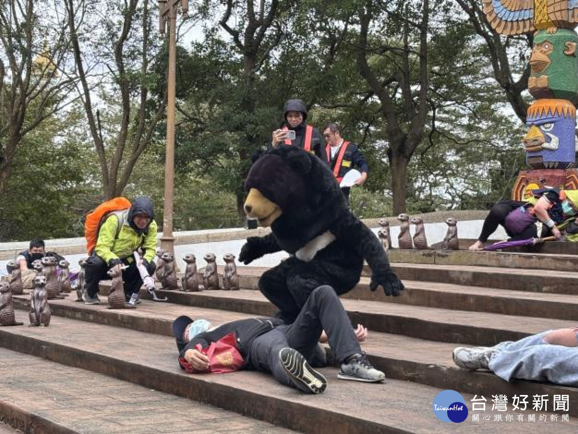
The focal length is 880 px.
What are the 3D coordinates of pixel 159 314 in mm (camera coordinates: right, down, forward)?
(-1309, 986, 8859)

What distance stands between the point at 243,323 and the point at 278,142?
2.28 meters

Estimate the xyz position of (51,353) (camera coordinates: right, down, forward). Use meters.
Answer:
(-2.07, 1.19, 7.67)

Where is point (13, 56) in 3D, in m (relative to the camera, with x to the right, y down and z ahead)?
(-6.32, -3.68, 20.14)

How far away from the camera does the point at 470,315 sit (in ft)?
23.8

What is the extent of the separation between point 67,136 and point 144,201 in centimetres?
2067

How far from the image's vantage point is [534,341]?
492 centimetres

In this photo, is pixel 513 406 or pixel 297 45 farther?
pixel 297 45

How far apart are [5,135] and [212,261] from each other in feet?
44.4

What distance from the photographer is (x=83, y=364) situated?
7195mm

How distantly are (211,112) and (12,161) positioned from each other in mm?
5650

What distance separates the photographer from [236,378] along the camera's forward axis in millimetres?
5844

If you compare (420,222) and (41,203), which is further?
(41,203)

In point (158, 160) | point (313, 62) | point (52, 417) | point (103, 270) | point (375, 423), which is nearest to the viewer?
point (375, 423)

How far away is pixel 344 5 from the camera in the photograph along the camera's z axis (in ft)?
58.6

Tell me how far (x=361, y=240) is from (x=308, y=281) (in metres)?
0.48

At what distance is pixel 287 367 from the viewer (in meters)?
5.12

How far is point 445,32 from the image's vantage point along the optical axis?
849 inches

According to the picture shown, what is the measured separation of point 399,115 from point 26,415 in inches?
760

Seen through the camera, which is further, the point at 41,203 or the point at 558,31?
the point at 41,203

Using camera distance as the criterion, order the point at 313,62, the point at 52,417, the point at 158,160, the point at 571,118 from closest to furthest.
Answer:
the point at 52,417 < the point at 571,118 < the point at 313,62 < the point at 158,160

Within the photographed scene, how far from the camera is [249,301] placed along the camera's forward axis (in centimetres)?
873

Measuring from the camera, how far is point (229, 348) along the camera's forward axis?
6.11 metres
